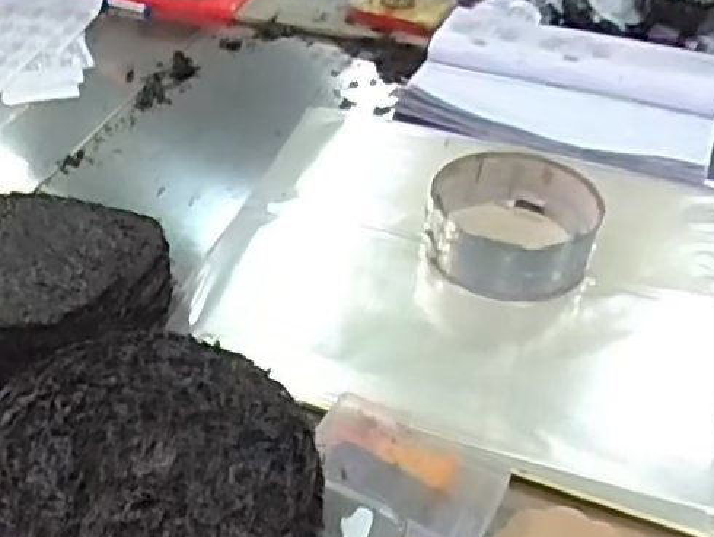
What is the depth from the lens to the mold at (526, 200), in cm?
111.5
